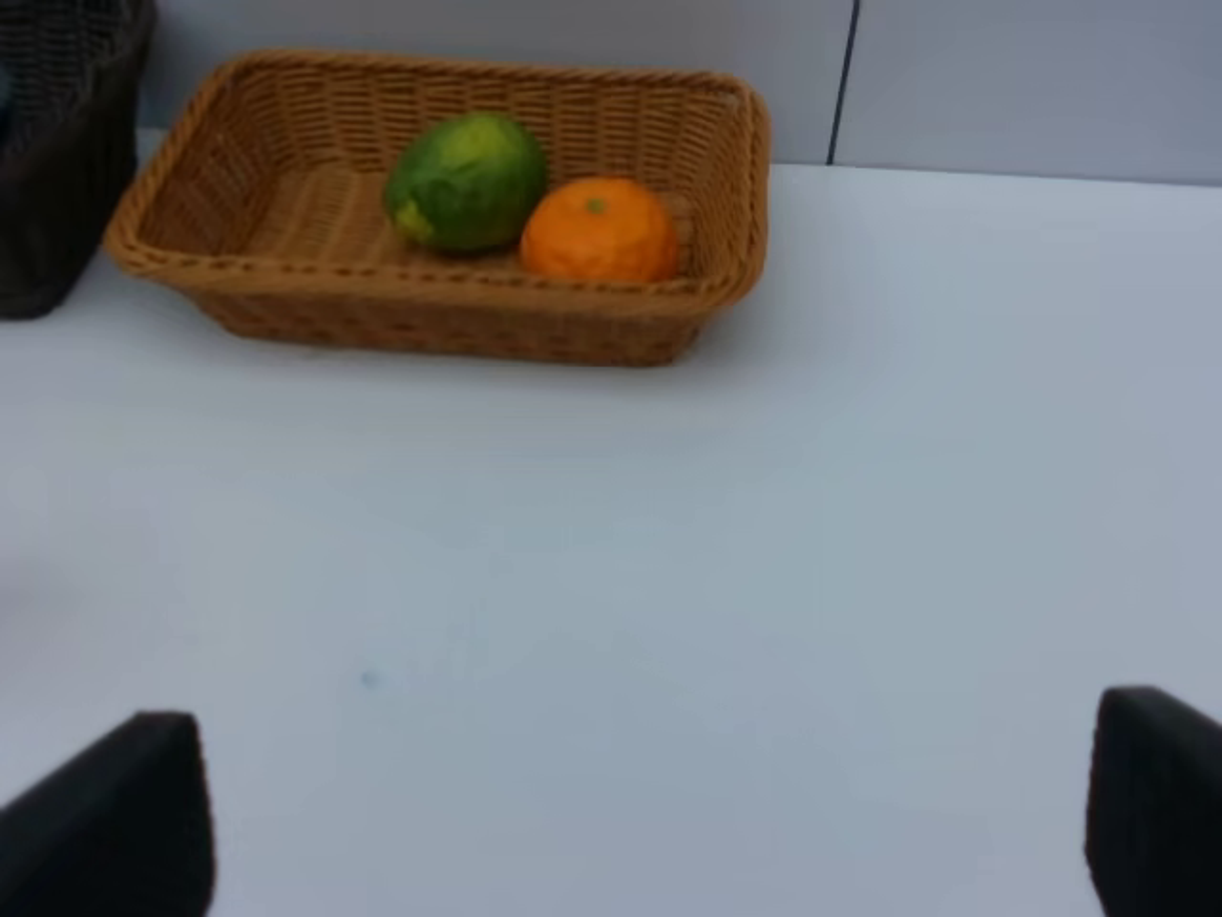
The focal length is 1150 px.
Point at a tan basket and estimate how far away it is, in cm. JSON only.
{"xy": [442, 321], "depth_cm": 53.3}
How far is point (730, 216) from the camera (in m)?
0.564
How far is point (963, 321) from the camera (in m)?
0.587
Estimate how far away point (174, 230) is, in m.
0.560
